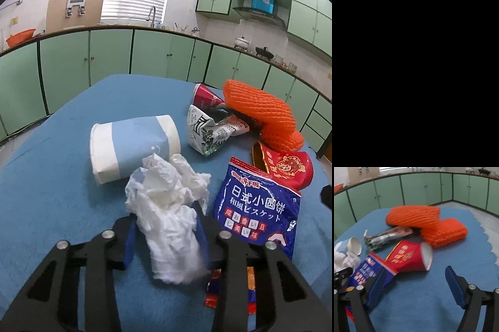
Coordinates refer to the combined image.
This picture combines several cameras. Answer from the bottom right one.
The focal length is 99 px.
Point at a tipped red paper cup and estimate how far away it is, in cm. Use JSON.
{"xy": [410, 257], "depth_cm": 15.8}
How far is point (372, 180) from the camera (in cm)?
114.9
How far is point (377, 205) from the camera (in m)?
1.402
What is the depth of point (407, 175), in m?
1.385
